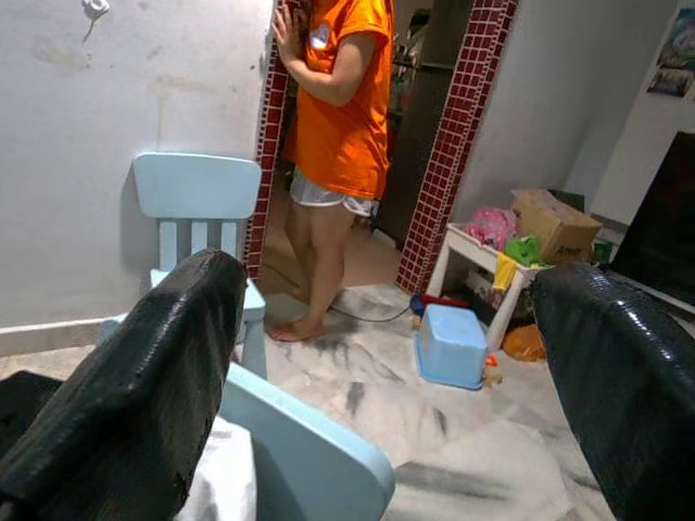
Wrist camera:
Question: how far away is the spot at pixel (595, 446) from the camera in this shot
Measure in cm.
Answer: 7.9 cm

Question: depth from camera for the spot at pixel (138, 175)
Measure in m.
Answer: 1.208 m

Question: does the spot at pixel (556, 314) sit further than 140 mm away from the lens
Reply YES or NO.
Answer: NO

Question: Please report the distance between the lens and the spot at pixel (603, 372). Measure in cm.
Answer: 7.5 cm

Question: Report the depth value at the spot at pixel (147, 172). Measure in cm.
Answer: 121.5 cm

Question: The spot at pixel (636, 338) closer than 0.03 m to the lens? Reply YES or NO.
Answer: NO

